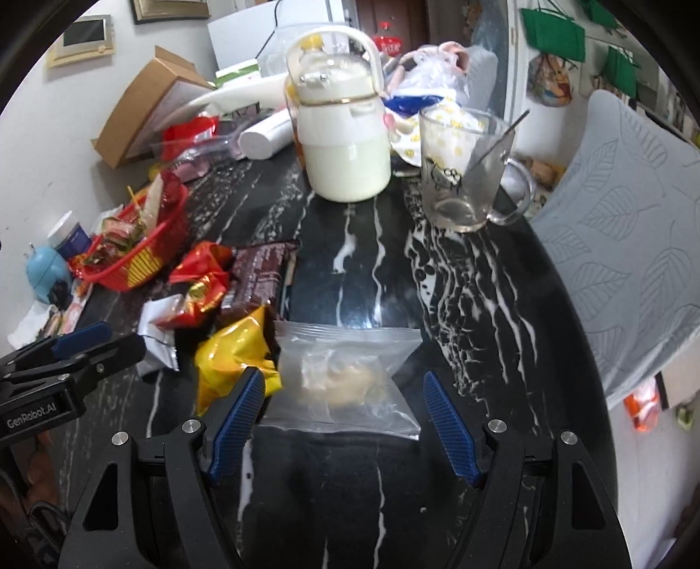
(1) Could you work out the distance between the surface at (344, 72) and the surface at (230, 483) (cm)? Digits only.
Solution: 33.1
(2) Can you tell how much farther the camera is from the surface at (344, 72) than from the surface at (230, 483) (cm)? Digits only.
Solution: 4.3
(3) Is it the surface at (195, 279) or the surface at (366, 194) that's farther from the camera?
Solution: surface at (366, 194)
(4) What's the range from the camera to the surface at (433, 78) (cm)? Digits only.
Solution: 35.2
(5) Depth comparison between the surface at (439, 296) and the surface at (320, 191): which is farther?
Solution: surface at (320, 191)
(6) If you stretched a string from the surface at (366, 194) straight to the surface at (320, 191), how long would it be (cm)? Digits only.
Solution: 5.3
